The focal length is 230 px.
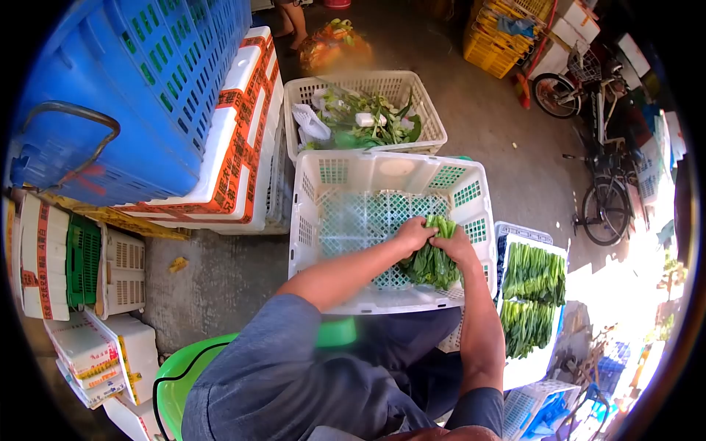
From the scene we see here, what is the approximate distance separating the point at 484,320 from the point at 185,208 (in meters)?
0.631

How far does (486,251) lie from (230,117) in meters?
0.665

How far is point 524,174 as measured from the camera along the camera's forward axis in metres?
1.121

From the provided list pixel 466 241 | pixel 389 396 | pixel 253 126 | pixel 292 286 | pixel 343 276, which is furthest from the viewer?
pixel 253 126

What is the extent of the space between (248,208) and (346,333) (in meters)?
0.374

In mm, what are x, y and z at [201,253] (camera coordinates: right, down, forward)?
(-711, 198, 912)

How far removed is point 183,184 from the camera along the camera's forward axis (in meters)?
0.310

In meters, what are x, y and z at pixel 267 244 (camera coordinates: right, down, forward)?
(-0.353, 0.140, 0.938)

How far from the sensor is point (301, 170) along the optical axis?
0.488 metres

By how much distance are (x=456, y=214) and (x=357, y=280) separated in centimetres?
39.6

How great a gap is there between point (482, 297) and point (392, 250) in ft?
0.718

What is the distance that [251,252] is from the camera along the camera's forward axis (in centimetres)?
93.1

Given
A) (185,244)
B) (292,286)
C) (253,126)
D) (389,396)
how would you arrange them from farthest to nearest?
(185,244)
(253,126)
(292,286)
(389,396)

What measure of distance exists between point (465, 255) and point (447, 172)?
0.240 meters

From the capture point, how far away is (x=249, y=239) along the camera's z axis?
3.097ft

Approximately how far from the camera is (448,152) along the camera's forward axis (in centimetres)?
117.7

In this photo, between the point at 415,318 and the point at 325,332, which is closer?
the point at 325,332

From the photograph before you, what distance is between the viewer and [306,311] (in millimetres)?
287

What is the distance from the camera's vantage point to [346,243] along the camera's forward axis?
1.981 feet

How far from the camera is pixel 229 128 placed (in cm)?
39.0

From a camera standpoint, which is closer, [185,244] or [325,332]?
[325,332]

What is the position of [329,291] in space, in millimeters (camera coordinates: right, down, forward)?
(-31, 135, 368)

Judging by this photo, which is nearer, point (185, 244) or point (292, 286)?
point (292, 286)
